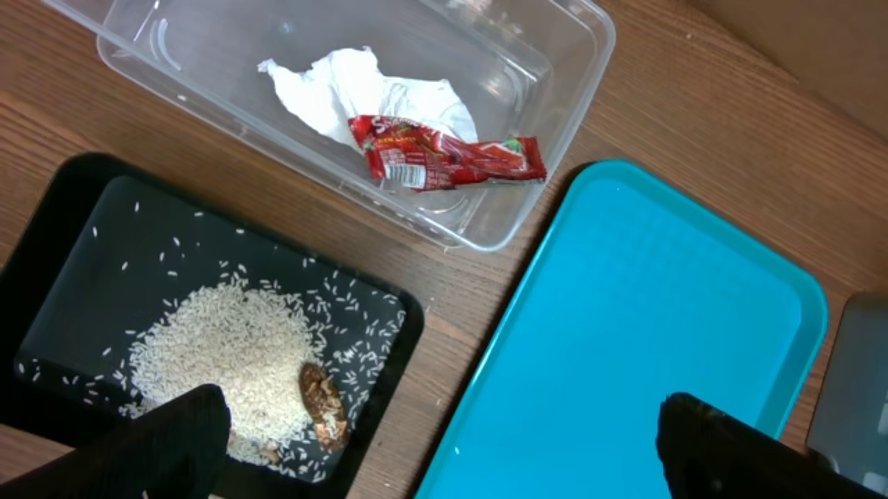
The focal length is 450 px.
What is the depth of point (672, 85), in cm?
42.6
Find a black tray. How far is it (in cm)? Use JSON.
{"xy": [103, 300], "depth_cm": 33.1}
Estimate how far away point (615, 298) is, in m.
0.41
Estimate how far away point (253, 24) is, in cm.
35.0
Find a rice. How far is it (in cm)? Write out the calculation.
Location: (232, 340)
Edges: (147, 334), (298, 389)
Size in pixels = √((298 - 147)² + (389 - 334)²) = 161 px
True size ≈ 12.0 cm
Distance = focal length · true size / size in pixels = 450 · 12.0 / 161 = 33.5 cm
